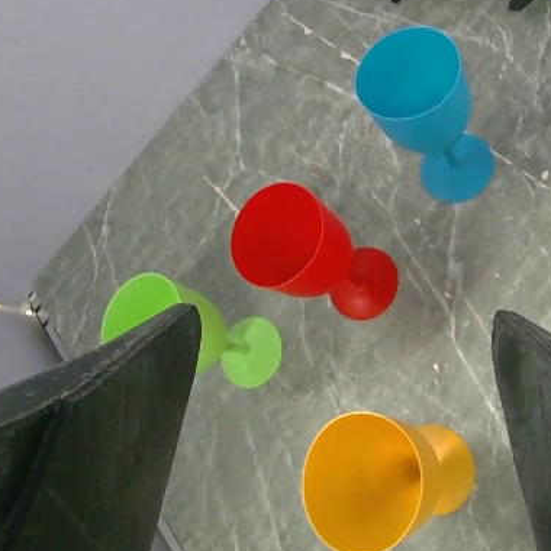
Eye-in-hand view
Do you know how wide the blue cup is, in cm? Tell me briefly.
Edge to edge, the blue cup spans 7.0 cm.

